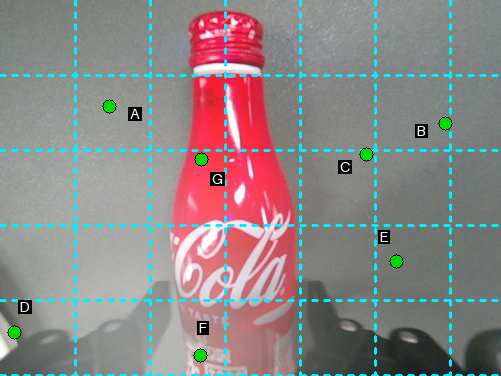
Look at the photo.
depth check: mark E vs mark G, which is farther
Mark E.

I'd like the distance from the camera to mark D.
16.2cm.

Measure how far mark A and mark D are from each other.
13.3cm.

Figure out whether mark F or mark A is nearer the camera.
Mark F.

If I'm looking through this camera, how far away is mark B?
14.7cm.

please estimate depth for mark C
14.8cm.

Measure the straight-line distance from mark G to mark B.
12.2cm.

